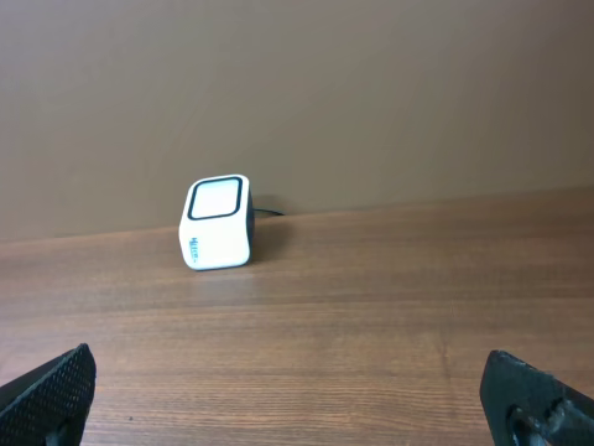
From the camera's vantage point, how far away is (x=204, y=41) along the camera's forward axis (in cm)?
55.4

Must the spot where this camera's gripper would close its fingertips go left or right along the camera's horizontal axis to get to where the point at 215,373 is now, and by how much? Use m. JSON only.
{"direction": "left", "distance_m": 0.071}

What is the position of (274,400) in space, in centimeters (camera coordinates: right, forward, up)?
(-1.9, 32.3, -14.3)

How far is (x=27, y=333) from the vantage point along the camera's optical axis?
1.514ft

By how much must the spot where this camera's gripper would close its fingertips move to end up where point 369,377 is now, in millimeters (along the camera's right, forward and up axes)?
(62, 236, -92)

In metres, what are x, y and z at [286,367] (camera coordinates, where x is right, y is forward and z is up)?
(-0.009, 0.354, -0.127)

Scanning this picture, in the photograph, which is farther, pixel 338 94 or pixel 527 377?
pixel 338 94

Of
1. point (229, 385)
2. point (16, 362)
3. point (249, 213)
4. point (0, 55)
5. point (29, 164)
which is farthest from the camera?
point (29, 164)

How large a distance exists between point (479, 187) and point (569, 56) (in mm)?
199

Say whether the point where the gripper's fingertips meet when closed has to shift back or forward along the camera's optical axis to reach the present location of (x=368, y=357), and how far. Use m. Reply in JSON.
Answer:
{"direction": "forward", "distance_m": 0.257}

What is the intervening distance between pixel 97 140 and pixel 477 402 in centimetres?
62.5

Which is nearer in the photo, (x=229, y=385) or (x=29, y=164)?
(x=229, y=385)

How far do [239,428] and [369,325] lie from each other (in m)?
0.153

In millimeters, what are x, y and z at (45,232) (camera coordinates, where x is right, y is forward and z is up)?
(-463, 724, -17)

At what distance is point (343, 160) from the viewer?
60.8cm

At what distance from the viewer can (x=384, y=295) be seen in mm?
430

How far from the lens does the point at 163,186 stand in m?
0.659

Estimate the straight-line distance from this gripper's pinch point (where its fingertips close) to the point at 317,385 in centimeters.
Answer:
25.6

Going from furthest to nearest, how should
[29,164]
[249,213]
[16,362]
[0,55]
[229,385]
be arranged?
1. [29,164]
2. [0,55]
3. [249,213]
4. [16,362]
5. [229,385]

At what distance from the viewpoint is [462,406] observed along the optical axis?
0.966 feet

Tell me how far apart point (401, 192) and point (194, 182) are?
12.93 inches

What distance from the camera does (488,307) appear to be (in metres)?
0.388

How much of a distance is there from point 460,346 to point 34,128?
2.257ft

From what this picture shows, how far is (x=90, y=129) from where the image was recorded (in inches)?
24.72

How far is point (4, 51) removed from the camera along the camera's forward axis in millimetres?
586

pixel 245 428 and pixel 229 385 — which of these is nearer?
pixel 245 428

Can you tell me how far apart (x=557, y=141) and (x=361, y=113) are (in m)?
0.276
